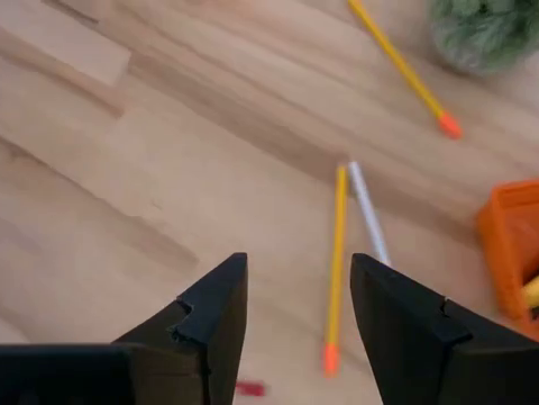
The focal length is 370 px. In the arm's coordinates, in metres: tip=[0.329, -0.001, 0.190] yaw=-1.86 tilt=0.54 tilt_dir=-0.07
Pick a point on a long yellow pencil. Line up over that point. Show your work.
Long yellow pencil: pixel (340, 212)
Where the gripper would land: (312, 266)
Error right in the picture: about 0.025 m
Error up in the picture: about 0.045 m
Picture right, in the arm's axes = (cos(yaw), sin(yaw)) = (cos(-1.86), sin(-1.86)) = (-0.285, -0.958)
Picture up, in the arm's axes = (-sin(yaw), cos(yaw)) = (0.958, -0.285)
Move = error right * picture right + error up * picture up = 0.025 * (-0.285, -0.958) + 0.045 * (0.958, -0.285) = (0.036, -0.037) m
Target = tip + move = (0.329, -0.001) + (0.036, -0.037) = (0.365, -0.038) m
Length of the move = sqrt(0.036^2 + (-0.037)^2) = 0.052 m
Lined up to begin with (within 0.02 m)? 0.052 >= 0.02, so no
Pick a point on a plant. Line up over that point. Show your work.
Plant: pixel (490, 32)
Where the gripper would land: (312, 266)
Error right in the picture: about 0.118 m
Error up in the picture: about 0.149 m
Picture right, in the arm's axes = (cos(yaw), sin(yaw)) = (cos(-1.86), sin(-1.86)) = (-0.285, -0.958)
Picture up, in the arm's axes = (-sin(yaw), cos(yaw)) = (0.958, -0.285)
Move = error right * picture right + error up * picture up = 0.118 * (-0.285, -0.958) + 0.149 * (0.958, -0.285) = (0.109, -0.156) m
Target = tip + move = (0.329, -0.001) + (0.109, -0.156) = (0.438, -0.157) m
Length of the move = sqrt(0.109^2 + (-0.156)^2) = 0.190 m
Lined up to begin with (within 0.02 m)? 0.190 >= 0.02, so no
